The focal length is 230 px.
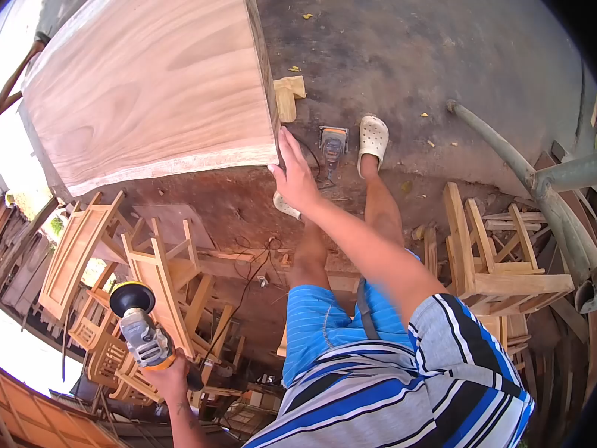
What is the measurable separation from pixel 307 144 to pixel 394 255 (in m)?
0.71

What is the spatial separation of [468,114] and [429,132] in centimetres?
24.6

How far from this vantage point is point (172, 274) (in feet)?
4.87

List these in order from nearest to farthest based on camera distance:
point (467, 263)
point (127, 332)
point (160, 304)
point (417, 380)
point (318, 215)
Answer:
point (417, 380) → point (127, 332) → point (318, 215) → point (467, 263) → point (160, 304)

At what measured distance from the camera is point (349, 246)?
355 millimetres

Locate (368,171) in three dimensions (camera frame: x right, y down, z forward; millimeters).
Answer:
(261, -191, 806)

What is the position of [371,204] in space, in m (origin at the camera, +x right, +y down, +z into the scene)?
(0.232, -0.063, 0.705)

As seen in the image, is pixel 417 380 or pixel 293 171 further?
pixel 293 171

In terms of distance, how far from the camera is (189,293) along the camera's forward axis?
6.684 feet

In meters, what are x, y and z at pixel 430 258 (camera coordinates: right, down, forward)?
(0.739, 0.181, 1.117)

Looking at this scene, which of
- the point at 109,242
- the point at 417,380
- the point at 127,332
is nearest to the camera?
the point at 417,380

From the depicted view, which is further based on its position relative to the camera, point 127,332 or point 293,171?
point 293,171

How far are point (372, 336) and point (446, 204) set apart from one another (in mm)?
779

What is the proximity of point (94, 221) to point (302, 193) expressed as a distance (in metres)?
1.79

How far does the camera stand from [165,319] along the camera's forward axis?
4.937ft

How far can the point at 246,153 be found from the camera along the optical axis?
41.8 cm

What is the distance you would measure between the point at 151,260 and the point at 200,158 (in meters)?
1.26

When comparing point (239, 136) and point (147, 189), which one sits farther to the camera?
point (147, 189)

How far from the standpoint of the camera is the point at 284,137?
404 millimetres

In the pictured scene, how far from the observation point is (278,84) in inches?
22.26

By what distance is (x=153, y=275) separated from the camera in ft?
4.54

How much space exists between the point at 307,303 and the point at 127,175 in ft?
2.02

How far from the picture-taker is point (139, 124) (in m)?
0.39
